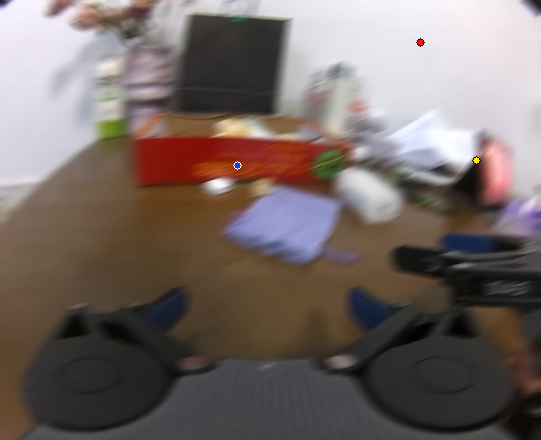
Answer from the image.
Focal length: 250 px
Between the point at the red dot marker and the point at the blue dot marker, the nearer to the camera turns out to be the point at the blue dot marker.
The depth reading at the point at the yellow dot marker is 16.7 inches.
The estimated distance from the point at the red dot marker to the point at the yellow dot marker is 21.3 inches.
